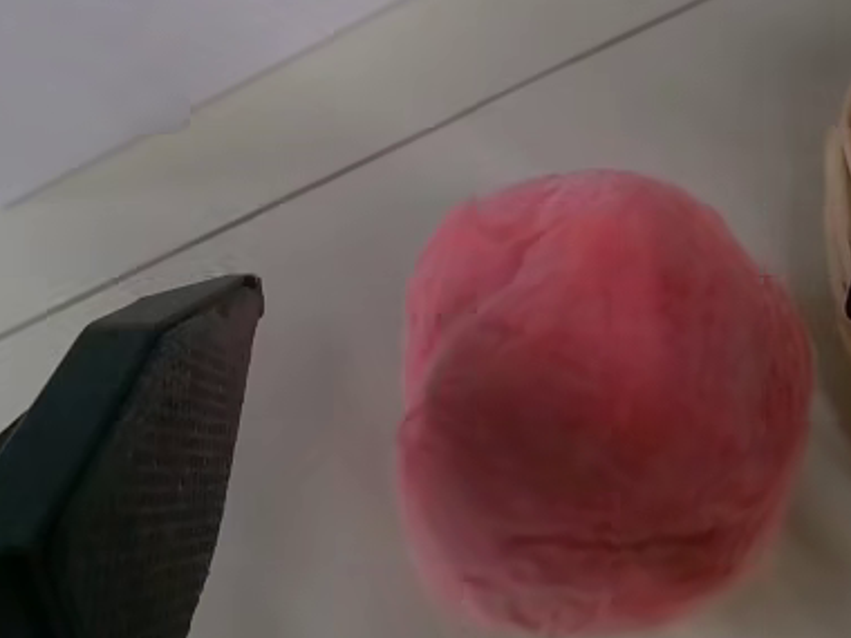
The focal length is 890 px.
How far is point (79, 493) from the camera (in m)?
0.062
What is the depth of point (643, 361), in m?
0.100
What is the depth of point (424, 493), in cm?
10.6
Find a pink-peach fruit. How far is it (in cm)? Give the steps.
Location: (601, 401)
Opposite edges: (591, 633), (621, 170)
Apparent size = √((621 - 591)² + (633 - 170)²) = 464 px
Real size ≈ 5.6 cm
Distance = focal length · real size / apparent size = 890 · 5.6 / 464 = 10.7 cm
